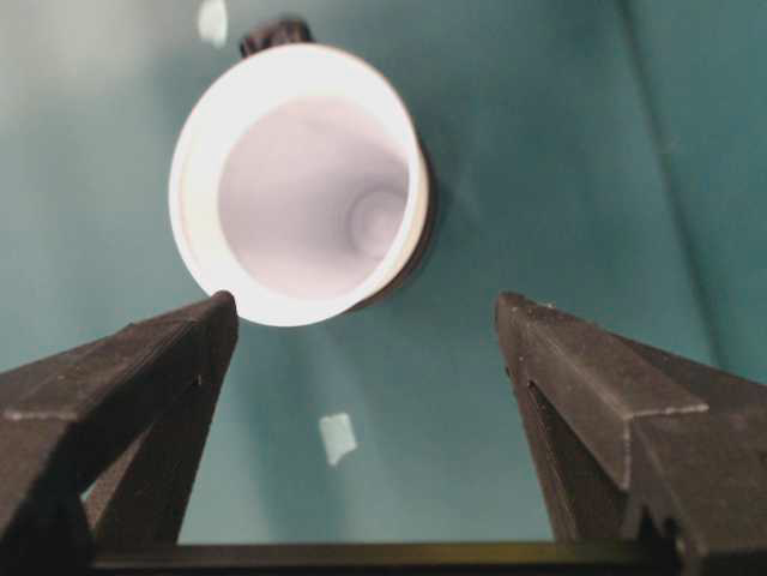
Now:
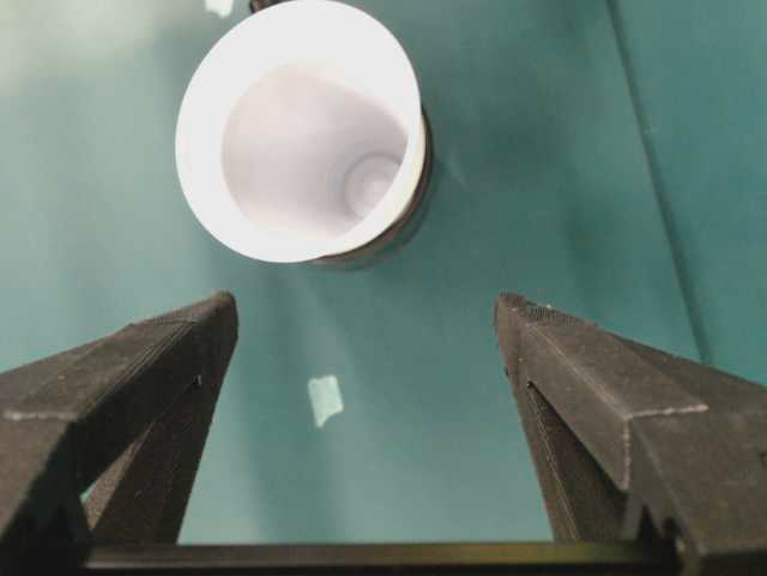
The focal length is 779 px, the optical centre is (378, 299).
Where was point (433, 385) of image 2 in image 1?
[447, 421]
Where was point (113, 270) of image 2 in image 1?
[118, 311]
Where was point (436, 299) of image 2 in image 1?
[448, 332]
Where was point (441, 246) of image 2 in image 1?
[452, 277]
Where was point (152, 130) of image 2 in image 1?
[151, 165]
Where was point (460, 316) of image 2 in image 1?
[474, 349]
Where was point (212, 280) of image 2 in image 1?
hidden
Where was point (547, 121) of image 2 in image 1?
[559, 143]
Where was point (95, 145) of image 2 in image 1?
[94, 183]
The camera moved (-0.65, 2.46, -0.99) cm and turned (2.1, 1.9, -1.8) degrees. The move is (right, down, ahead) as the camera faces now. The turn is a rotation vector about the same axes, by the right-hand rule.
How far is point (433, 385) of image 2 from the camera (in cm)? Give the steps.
Match in image 1: (447, 421)
Lens distortion: small
Without the rotation = (447, 421) rotated by (-2.1, -1.9, 1.8) degrees = (417, 452)
Disparity in y = 452 − 385 = 67 px
Pixels from centre = 452 − 299 = 153 px
Depth = (focal length × move down − pixels from centre × move ahead) / disparity = (779 × 2.46 − 153 × (-0.99)) / 67 = (1916.34 − (-151.47)) / 67 = 2067.81 / 67 = 30.9 cm
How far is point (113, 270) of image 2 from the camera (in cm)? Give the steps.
Match in image 1: (118, 311)
Lens distortion: small
Without the rotation = (118, 311) rotated by (-2.1, -1.9, 1.8) degrees = (88, 331)
Disparity in y = 331 − 270 = 61 px
Pixels from centre = 331 − 299 = 32 px
Depth = (focal length × move down − pixels from centre × move ahead) / disparity = (779 × 2.46 − 32 × (-0.99)) / 61 = (1916.34 − (-31.68)) / 61 = 1948.02 / 61 = 31.9 cm
